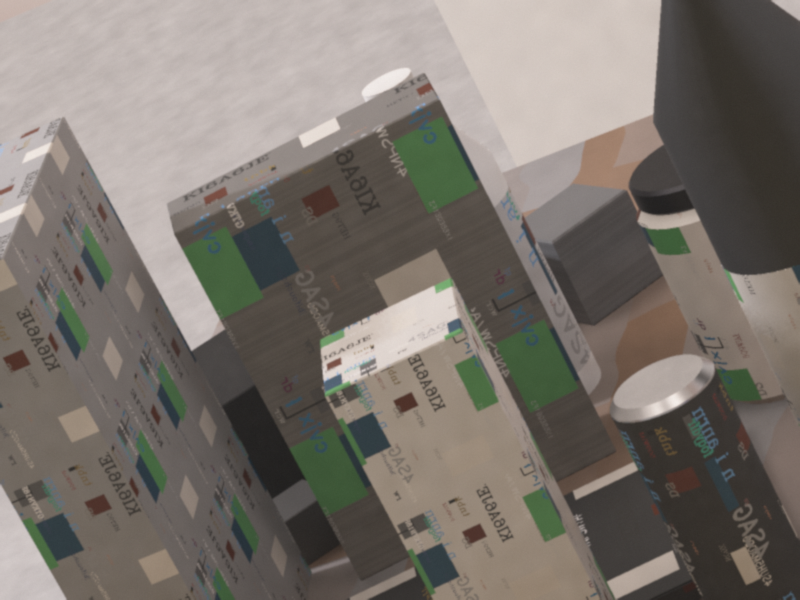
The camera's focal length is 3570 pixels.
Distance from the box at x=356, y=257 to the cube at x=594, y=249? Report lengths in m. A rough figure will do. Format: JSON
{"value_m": 0.3}
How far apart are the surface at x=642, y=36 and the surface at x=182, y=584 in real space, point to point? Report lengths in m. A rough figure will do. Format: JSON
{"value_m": 1.6}
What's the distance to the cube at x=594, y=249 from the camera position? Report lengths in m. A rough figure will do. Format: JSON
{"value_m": 2.1}
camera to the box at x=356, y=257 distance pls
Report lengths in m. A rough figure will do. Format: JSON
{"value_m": 1.9}
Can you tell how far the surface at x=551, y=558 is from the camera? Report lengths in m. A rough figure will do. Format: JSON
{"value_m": 1.6}
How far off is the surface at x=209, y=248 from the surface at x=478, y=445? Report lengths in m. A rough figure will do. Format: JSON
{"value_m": 0.3}
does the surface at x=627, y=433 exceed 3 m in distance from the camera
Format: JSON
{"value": false}
